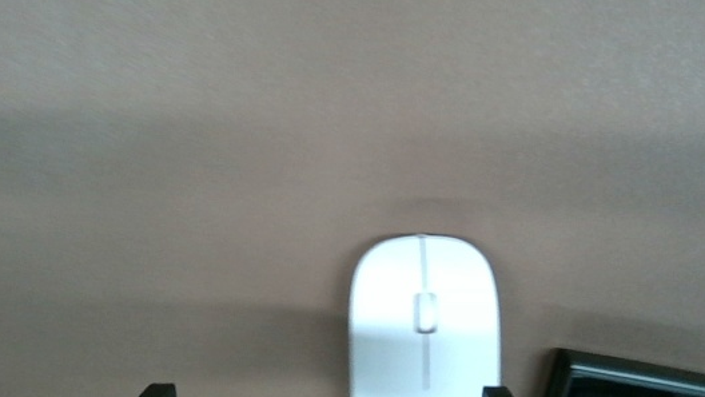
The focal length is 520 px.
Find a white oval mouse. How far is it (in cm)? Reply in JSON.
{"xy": [425, 304], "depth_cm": 19.5}
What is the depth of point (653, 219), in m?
0.21
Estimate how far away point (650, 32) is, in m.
0.19
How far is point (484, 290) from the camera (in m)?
0.20
